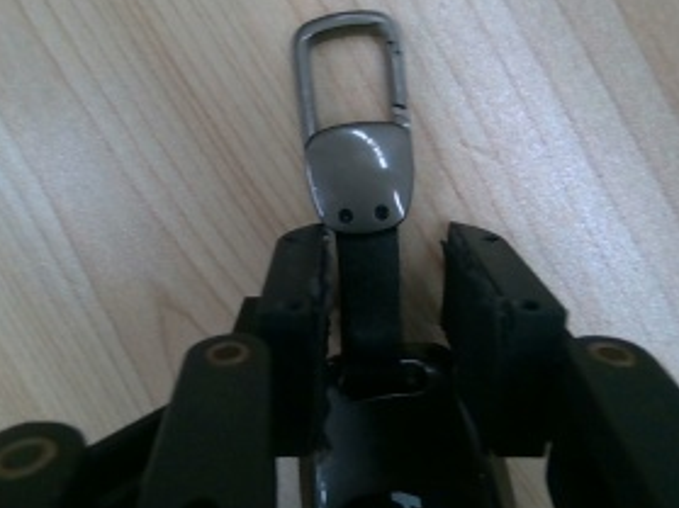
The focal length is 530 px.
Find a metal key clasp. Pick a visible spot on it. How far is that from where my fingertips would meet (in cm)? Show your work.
Where the fingertips would meet: pixel (384, 268), depth ~ 11.2 cm
Metal key clasp: pixel (358, 159), depth ~ 8.7 cm
Forward = object depth - fingertip depth = 8.7 - 11.2 = -2.5 cm
Right of the fingertips ~ -0.6 cm
Down from the fingertips ~ -1.9 cm
Straight-line distance = sqrt(forward**2 + right**2 + down**2) = sqrt((-2.5)**2 + (-0.6)**2 + (-1.9)**2) = 3.2 cm
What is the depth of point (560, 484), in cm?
6.6
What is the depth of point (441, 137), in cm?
10.7
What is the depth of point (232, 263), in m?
0.114
